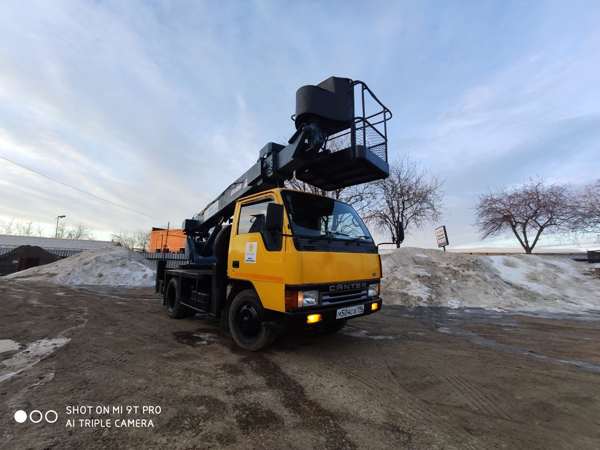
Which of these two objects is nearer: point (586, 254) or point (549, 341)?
point (549, 341)

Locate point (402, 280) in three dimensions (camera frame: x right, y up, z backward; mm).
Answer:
(4105, -2231, -10666)

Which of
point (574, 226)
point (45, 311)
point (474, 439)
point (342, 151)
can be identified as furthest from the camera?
point (574, 226)

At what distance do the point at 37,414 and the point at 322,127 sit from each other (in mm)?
5032

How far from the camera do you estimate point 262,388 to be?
9.88 feet

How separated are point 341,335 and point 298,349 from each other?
4.00 ft

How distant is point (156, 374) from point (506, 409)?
154 inches

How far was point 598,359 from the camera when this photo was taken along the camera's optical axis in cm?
423

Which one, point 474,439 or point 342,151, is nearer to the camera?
point 474,439

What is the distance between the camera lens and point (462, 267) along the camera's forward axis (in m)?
11.5

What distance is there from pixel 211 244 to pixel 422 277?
8.29 m

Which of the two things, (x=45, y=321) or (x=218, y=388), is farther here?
(x=45, y=321)

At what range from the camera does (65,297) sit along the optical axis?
9.03 meters

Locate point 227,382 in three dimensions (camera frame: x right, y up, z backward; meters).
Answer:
(-0.86, -1.86, -3.12)

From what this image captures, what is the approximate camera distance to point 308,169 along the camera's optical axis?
5.25m

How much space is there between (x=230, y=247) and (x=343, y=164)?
258 cm

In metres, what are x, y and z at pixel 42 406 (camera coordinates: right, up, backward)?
(-2.42, -1.70, -2.47)

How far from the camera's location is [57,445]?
1.97m

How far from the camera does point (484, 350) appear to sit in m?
4.55

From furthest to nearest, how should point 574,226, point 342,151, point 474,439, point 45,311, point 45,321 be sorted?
point 574,226 > point 45,311 > point 45,321 > point 342,151 > point 474,439

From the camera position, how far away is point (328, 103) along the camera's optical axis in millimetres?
4646

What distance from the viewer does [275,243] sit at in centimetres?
386

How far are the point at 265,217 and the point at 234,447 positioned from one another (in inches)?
111
